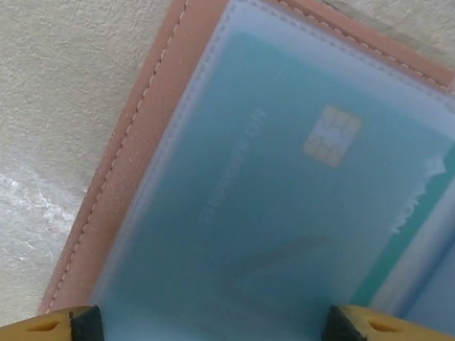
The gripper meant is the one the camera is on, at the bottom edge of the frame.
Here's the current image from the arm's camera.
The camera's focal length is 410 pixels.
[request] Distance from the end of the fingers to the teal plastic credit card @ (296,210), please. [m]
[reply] Around 0.032 metres
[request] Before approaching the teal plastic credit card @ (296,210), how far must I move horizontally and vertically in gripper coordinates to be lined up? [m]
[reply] Right by 0.017 metres, up by 0.026 metres
